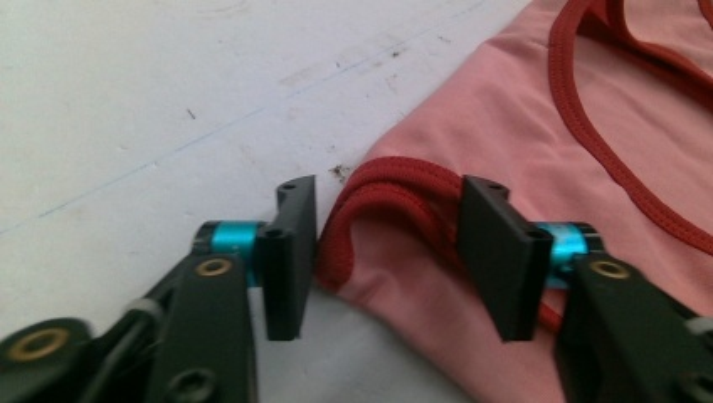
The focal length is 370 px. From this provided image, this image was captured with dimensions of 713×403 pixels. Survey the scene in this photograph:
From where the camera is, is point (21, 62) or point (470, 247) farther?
point (21, 62)

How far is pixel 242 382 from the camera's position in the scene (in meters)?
0.04

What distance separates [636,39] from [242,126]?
0.20 m

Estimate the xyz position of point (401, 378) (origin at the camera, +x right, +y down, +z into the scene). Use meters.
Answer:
(0.012, 0.047, 0.097)

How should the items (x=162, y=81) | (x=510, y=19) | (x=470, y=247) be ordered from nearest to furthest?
1. (x=470, y=247)
2. (x=162, y=81)
3. (x=510, y=19)

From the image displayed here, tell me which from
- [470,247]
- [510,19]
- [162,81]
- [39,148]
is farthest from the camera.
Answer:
[510,19]

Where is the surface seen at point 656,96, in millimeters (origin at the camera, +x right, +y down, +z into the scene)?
(156, -55, 188)

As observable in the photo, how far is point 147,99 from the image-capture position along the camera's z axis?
0.13 meters

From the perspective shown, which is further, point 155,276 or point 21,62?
point 21,62

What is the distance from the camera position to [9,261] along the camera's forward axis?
0.315 ft

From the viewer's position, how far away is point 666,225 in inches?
4.72

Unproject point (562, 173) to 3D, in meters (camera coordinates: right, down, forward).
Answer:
(0.071, -0.010, 0.125)

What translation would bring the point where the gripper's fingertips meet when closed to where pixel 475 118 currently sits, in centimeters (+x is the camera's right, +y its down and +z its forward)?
(3.2, -3.7, 1.5)

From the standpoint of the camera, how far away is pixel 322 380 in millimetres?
94

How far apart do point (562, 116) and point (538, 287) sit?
103 mm

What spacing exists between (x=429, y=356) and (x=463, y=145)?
0.07 meters

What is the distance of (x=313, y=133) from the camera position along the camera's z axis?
0.451 feet

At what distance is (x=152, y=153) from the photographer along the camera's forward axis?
4.76 inches

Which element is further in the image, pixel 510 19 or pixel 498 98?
pixel 510 19

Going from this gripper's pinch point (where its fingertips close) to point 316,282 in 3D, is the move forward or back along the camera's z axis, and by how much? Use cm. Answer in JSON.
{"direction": "back", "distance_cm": 1.8}

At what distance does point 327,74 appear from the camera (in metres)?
0.16

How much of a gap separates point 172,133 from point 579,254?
0.13 metres

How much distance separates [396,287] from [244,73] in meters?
0.11

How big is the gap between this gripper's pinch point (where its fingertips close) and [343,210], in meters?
0.02

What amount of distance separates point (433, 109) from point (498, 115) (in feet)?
0.09

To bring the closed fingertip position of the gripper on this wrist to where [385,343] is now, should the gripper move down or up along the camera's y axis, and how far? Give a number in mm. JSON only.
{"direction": "down", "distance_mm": 32}

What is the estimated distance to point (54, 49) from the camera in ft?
0.45
